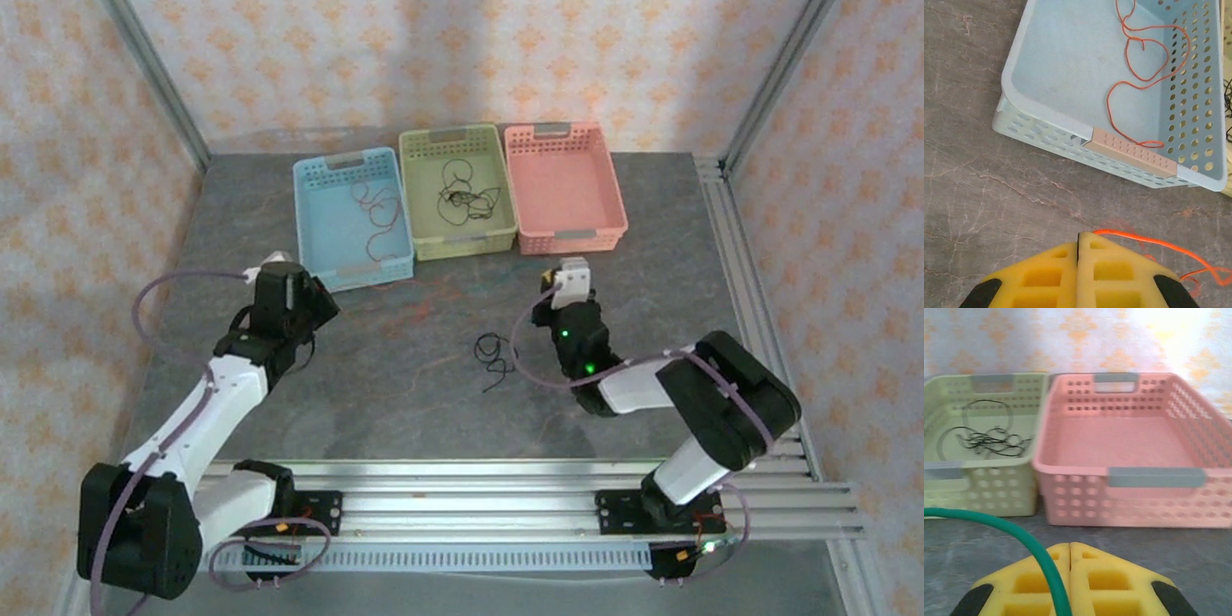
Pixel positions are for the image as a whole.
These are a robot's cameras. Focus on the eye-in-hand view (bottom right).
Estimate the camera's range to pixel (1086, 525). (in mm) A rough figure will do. Roughly 262 millimeters.
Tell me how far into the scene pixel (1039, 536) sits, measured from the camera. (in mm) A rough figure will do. It's about 256 millimeters away.
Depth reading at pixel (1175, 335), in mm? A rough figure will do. 413 millimeters or so.
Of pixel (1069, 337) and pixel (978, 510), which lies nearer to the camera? pixel (978, 510)
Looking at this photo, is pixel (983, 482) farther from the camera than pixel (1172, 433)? no
